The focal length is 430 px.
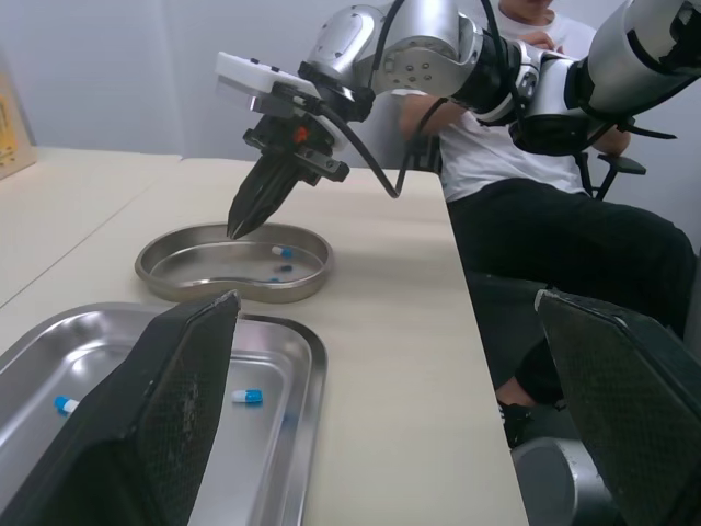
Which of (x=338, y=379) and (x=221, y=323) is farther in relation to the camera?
(x=338, y=379)

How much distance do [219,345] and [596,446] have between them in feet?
0.243

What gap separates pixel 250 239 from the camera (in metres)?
0.449

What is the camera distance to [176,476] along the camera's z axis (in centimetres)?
6.6

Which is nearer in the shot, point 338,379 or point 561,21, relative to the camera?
point 338,379

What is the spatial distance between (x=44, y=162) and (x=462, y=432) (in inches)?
27.53

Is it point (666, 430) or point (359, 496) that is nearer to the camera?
point (666, 430)

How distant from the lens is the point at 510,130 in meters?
0.404

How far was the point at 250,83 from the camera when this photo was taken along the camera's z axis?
27.2 cm

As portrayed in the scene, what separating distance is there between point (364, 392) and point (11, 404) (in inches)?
8.62

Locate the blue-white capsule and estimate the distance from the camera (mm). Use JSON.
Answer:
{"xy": [280, 252], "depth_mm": 437}

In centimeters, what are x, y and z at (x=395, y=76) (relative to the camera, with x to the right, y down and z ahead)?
(3.3, -14.9, 33.8)

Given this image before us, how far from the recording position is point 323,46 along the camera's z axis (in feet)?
1.068

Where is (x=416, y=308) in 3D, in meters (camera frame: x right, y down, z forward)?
(0.054, 0.037, 0.376)

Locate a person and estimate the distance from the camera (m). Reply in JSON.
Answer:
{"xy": [493, 167], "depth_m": 1.124}

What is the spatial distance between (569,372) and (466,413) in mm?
212

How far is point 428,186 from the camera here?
0.621 metres

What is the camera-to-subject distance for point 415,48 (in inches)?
12.31

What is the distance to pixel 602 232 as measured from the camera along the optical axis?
0.897 m
